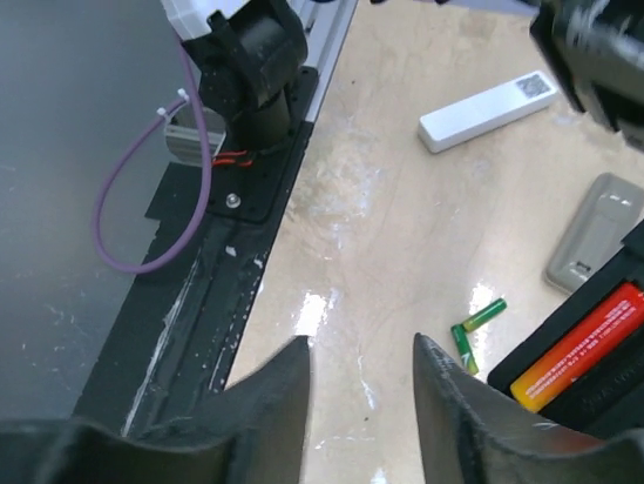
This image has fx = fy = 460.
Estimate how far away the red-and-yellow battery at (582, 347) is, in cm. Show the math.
Actual size ≈ 1.0 cm
Edge pixels: (569, 332), (596, 363)
Size in the image = sqrt((596 - 569)^2 + (363 - 332)^2) = 41 px
Distance from the camera = focal length * actual size / size in the image = 460 * 1.0 / 41 = 11.2 cm
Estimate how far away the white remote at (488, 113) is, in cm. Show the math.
Actual size ≈ 4.0 cm
Edge pixels: (480, 92), (494, 128)
Size in the image = sqrt((494 - 480)^2 + (128 - 92)^2) = 39 px
Distance from the camera = focal length * actual size / size in the image = 460 * 4.0 / 39 = 47.2 cm
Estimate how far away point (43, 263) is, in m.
0.421
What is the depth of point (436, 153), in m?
0.468
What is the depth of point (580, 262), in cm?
39.5
